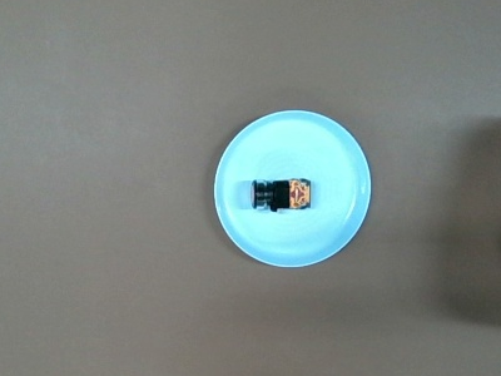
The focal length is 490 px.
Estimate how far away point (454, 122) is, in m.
0.580
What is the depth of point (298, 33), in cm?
56.6
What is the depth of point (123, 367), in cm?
63.9
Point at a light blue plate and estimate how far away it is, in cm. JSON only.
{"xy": [284, 146], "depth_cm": 58.2}
